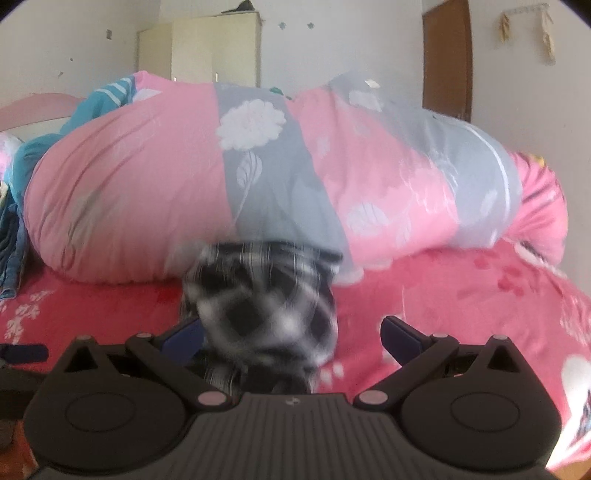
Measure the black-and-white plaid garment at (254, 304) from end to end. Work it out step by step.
True size ≈ 18.3 cm
Endpoints: (183, 296), (335, 314)
Apparent size = √((335 − 183)² + (314 − 296)²) = 153 px
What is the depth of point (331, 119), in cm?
49.1
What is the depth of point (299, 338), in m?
0.258
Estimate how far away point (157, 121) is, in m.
0.385
